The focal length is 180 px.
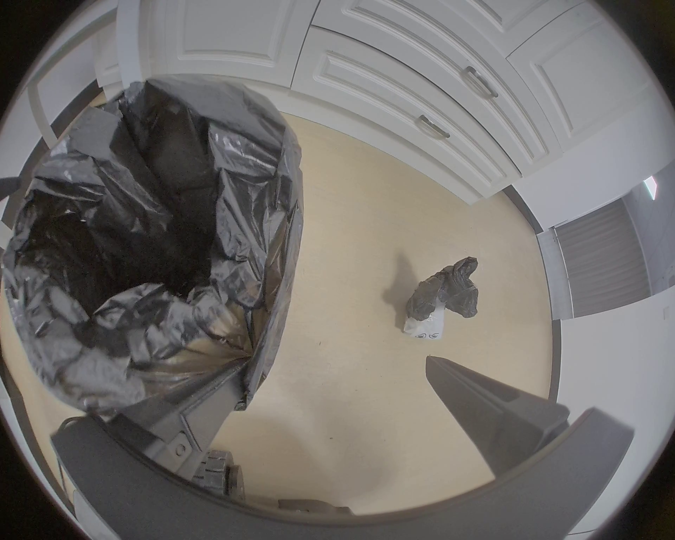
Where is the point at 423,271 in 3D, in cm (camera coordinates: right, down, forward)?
(22.3, 0.2, 44.8)

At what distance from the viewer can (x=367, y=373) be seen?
0.32 meters

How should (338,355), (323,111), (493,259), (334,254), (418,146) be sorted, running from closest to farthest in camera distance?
(338,355) < (334,254) < (323,111) < (418,146) < (493,259)

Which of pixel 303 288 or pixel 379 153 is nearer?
pixel 303 288

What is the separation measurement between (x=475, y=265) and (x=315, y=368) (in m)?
0.33

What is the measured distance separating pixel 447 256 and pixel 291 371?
1.685 feet

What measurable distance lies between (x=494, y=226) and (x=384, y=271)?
837 millimetres

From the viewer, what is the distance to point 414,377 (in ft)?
1.18

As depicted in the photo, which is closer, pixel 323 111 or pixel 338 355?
pixel 338 355

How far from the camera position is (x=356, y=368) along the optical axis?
31.9cm

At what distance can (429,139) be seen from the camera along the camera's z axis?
439 mm

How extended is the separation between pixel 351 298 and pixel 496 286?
68.3cm

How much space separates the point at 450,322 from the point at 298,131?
671 mm

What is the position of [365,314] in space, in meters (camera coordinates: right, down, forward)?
(0.055, 0.086, 0.355)

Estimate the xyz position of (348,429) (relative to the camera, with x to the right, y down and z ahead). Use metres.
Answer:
(0.021, 0.303, 0.280)

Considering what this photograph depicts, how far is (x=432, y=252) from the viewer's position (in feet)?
1.58

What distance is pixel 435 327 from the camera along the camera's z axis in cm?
33.9

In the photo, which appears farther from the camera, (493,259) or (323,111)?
(493,259)

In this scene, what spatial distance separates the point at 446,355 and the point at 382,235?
1.169 ft

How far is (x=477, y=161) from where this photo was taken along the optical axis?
0.46m

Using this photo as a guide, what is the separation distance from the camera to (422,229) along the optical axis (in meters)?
0.49

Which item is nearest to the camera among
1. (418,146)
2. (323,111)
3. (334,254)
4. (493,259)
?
(334,254)

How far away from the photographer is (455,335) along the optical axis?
44.0 cm
